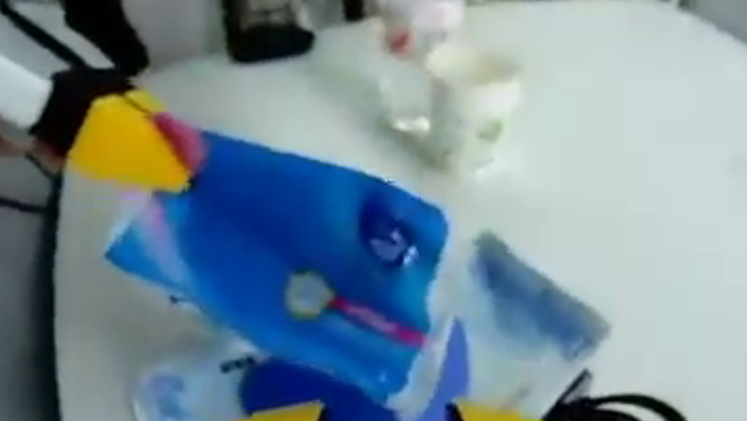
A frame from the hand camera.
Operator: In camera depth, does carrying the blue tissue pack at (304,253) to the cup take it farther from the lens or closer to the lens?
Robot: Farther
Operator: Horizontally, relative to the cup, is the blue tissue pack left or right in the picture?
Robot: Left
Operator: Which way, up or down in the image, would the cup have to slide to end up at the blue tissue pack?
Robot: Down
